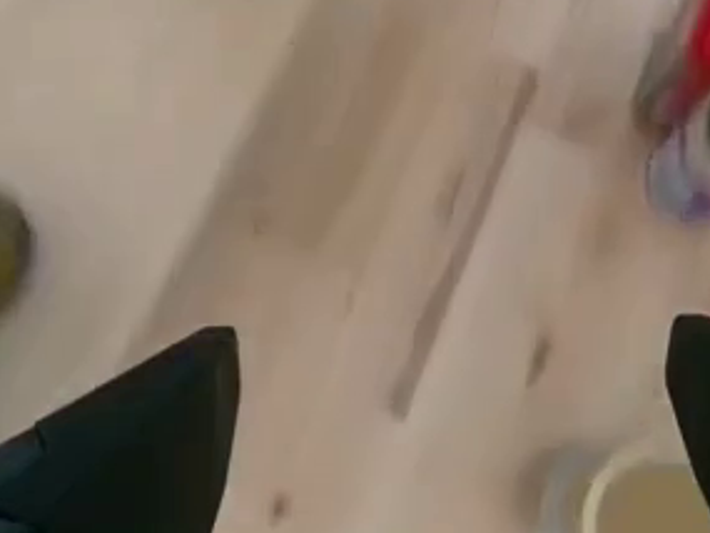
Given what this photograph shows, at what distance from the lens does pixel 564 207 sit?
1.352ft

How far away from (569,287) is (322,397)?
134 mm

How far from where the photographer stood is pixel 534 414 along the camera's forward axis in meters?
0.39

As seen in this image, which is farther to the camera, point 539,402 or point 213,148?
point 539,402

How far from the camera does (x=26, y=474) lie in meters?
0.07

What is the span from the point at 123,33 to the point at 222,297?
0.16m

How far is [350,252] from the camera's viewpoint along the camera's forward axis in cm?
40.6

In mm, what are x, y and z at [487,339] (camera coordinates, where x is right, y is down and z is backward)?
(66, 36, -399)

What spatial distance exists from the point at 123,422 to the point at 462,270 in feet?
1.11

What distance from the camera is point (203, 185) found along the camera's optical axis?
0.850 feet

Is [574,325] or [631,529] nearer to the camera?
[631,529]

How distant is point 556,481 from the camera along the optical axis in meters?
0.39

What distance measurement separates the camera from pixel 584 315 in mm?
402

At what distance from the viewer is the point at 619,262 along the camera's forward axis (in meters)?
0.41

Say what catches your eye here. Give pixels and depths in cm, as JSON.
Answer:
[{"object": "tan-lidded jar", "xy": [648, 524], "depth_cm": 27.9}]

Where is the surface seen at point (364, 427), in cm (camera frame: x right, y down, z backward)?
(0.5, 7.6, -39.1)

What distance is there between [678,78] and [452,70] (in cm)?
11.6
